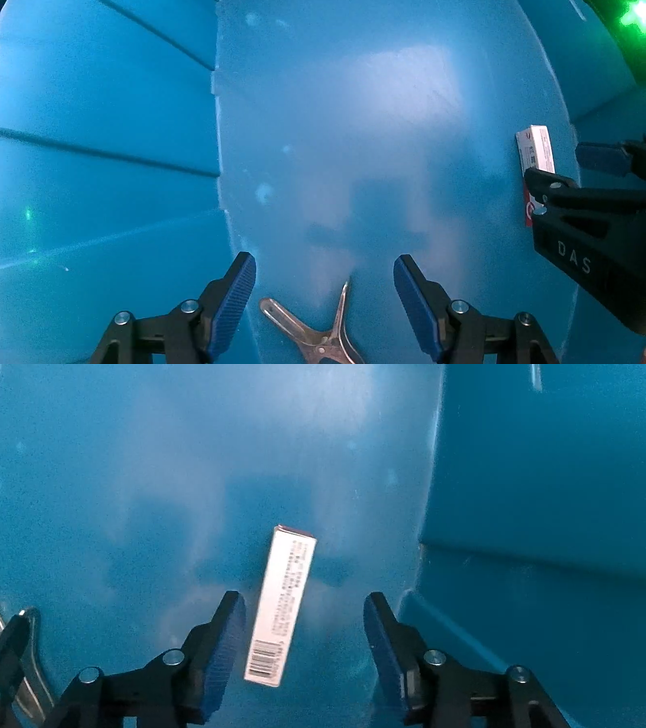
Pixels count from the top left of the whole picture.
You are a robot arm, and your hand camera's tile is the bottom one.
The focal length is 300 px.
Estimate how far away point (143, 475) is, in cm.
14.0
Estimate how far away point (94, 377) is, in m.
0.131
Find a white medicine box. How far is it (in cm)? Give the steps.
Location: (284, 608)
Edges: (258, 601), (298, 612)
Size in pixels = √((298 − 258)² + (612 − 601)²) = 41 px
True size ≈ 1.7 cm
Depth = focal length × true size ÷ size in pixels = 300 × 1.7 ÷ 41 = 12.4 cm
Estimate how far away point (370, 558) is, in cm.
16.0
